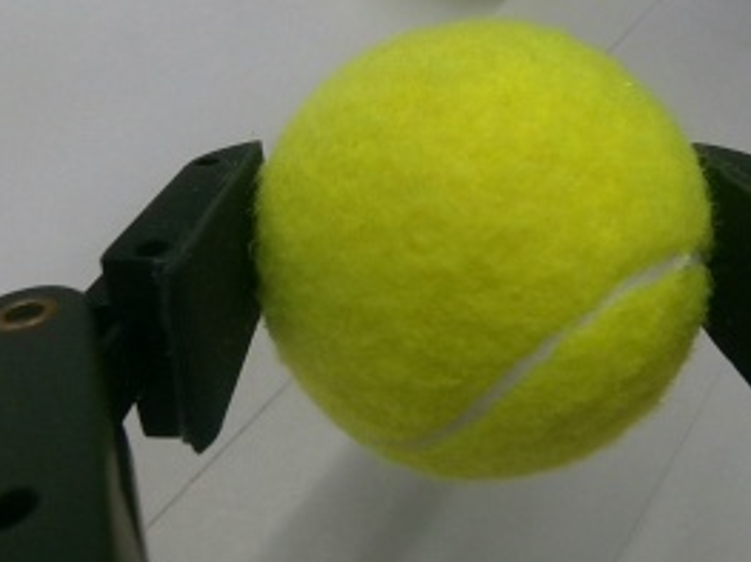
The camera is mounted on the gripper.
Not the length, the width: how wide is the yellow tennis ball seen at column 486, row 215 (centimeters)? Just the number.
6.6

Camera-to-yellow tennis ball seen at column 486, row 215 range (centimeters)? Just the number.
7.6

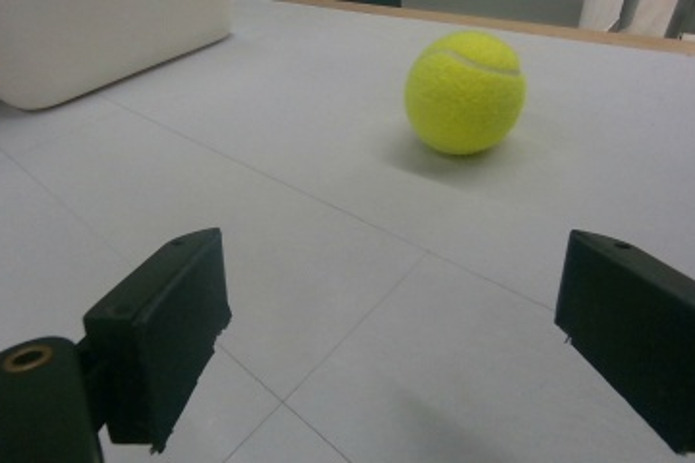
Camera-to-yellow tennis ball range (centimeters)? Just the number.
21.1

